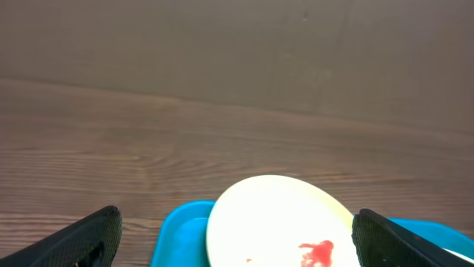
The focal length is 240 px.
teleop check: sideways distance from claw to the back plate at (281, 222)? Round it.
2 inches right.
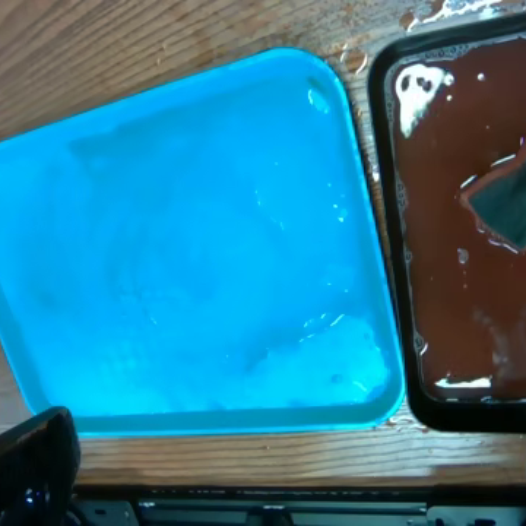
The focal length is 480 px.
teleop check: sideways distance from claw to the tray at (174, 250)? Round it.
4 inches left.
